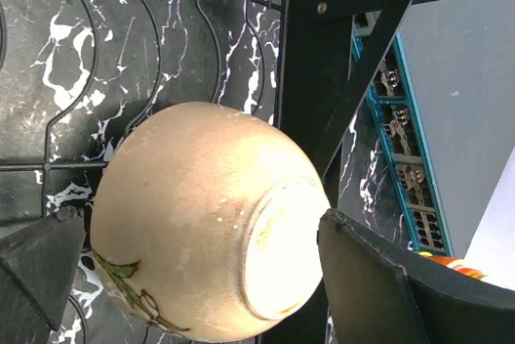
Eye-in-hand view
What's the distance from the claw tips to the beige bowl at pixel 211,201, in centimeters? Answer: 0.7 centimeters
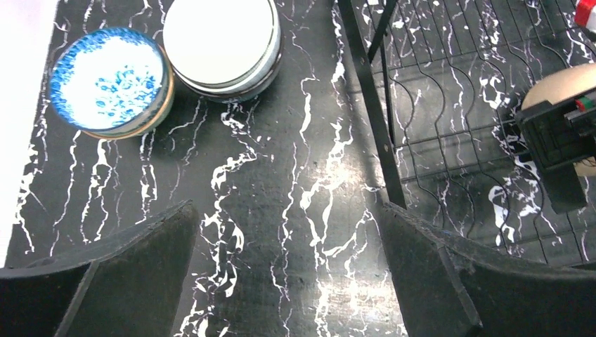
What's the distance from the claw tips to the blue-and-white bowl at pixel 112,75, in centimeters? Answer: 30.3 centimeters
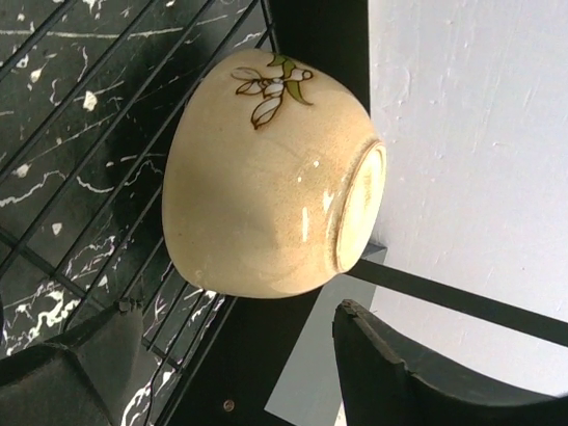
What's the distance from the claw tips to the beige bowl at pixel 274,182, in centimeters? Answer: 4.9 centimeters
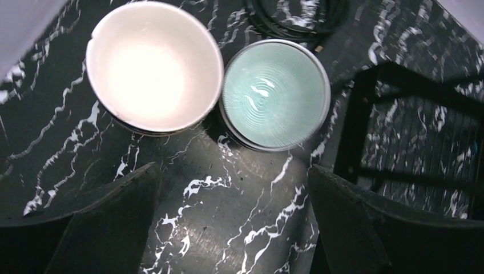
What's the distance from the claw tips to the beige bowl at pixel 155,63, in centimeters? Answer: 13.3 centimeters
